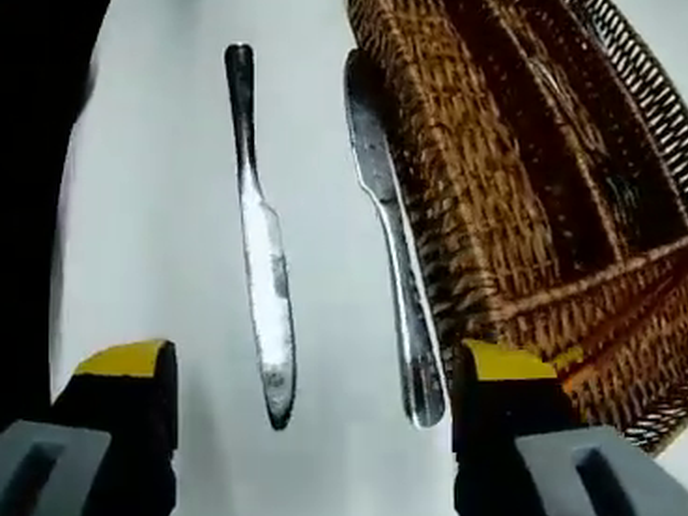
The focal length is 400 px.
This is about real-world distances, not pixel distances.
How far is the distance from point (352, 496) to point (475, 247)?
125 mm

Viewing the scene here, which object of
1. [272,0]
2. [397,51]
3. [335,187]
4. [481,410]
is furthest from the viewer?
[272,0]

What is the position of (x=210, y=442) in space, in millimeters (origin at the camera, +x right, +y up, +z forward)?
(-58, -88, 161)

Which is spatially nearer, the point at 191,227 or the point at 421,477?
the point at 421,477

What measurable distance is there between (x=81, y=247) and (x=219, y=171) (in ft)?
0.29

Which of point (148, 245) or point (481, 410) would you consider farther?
point (148, 245)

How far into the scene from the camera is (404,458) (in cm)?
17.0

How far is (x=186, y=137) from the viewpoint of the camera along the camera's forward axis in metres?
0.20

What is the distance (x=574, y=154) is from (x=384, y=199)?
0.354 ft

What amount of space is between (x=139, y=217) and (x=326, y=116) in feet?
0.40

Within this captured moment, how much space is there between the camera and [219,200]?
196mm

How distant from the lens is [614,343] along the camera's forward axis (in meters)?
0.19

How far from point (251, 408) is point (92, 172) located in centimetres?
15.5

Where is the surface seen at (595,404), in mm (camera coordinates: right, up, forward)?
(141, -91, 180)

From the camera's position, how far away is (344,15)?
25.1cm

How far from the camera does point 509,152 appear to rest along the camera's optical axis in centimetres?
22.2

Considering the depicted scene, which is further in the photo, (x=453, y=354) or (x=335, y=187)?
(x=335, y=187)

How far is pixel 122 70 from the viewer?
0.695 feet

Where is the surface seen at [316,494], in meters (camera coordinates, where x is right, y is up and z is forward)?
(-0.009, -0.112, 0.160)

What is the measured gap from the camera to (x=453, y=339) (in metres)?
0.17

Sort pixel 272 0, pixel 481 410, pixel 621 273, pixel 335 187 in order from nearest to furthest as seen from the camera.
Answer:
pixel 481 410 → pixel 621 273 → pixel 335 187 → pixel 272 0

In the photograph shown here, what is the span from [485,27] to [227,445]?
291 mm

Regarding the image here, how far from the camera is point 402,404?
6.99 inches
